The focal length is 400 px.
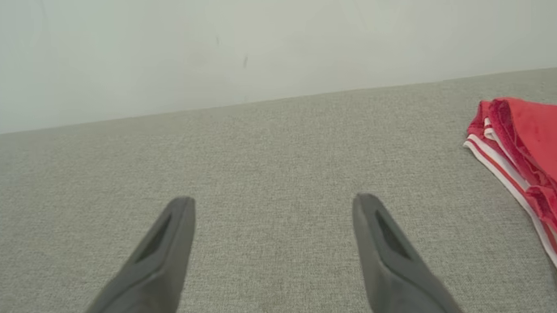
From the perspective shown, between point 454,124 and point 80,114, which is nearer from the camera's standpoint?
point 454,124

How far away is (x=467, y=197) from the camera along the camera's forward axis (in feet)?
0.837

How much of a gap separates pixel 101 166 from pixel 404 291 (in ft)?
1.158

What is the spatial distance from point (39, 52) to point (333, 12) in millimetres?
445

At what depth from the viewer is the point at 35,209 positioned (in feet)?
1.074

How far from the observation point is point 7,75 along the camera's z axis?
2.116ft

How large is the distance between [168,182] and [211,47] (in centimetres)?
32.0

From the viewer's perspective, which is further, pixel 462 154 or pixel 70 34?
pixel 70 34

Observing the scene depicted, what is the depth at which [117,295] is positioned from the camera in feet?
0.250

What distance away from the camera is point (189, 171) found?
338mm

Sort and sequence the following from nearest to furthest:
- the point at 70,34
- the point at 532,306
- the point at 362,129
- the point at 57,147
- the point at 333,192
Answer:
the point at 532,306
the point at 333,192
the point at 362,129
the point at 57,147
the point at 70,34

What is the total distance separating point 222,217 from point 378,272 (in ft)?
0.669

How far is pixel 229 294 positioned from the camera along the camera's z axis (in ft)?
0.732

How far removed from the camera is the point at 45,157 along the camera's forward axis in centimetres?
41.2

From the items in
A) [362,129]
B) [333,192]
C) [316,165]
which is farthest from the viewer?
[362,129]

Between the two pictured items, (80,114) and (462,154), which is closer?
(462,154)

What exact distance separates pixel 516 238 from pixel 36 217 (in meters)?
0.348

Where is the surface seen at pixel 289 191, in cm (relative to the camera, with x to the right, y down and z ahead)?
(0.8, 2.5, 29.2)

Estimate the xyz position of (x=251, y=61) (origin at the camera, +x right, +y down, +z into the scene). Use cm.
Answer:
(-3.9, -13.9, 60.1)

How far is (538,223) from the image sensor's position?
0.743 ft

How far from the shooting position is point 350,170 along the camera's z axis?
302 millimetres

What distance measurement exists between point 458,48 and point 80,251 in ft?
1.743

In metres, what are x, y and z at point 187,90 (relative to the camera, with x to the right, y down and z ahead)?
(-0.141, -0.103, 0.633)
